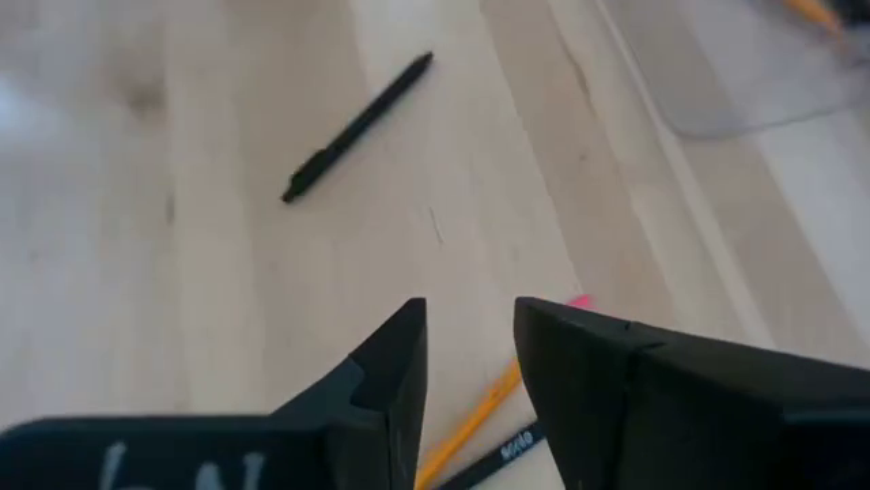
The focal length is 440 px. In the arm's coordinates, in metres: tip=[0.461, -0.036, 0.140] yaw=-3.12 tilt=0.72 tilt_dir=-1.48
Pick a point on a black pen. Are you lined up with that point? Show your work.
Black pen: at (496, 455)
Where the gripper would land if it went straight down: (468, 366)
Offset right in the picture ≈ 0.014 m
Offset up in the picture ≈ -0.044 m
Picture right, in the arm's axes = (cos(yaw), sin(yaw)) = (cos(-3.12), sin(-3.12)) = (-1.000, -0.022)
Picture up, in the arm's axes = (-sin(yaw), cos(yaw)) = (0.022, -1.000)
Move = offset right × picture right + offset up × picture up = 0.014 × (-1.000, -0.022) + (-0.044) × (0.022, -1.000) = (-0.015, 0.044) m
Goal = tip + move = (0.461, -0.036) + (-0.015, 0.044) = (0.446, 0.008) m
Length of the move = √((-0.015)² + 0.044²) = 0.046 m
Lined up (within 0.02 m)? 0.046 ≥ 0.02, so no
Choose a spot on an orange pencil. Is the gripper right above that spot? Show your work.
Orange pencil: at (476, 414)
Where the gripper would land if it went straight down: (468, 366)
Offset right in the picture ≈ 0.003 m
Offset up in the picture ≈ -0.025 m
Picture right, in the arm's axes = (cos(yaw), sin(yaw)) = (cos(-3.12), sin(-3.12)) = (-1.000, -0.022)
Picture up, in the arm's axes = (-sin(yaw), cos(yaw)) = (0.022, -1.000)
Move = offset right × picture right + offset up × picture up = 0.003 × (-1.000, -0.022) + (-0.025) × (0.022, -1.000) = (-0.004, 0.025) m
Goal = tip + move = (0.461, -0.036) + (-0.004, 0.025) = (0.457, -0.011) m
Length of the move = √((-0.004)² + 0.025²) = 0.025 m
Lined up (within 0.02 m)? 0.025 ≥ 0.02, so no
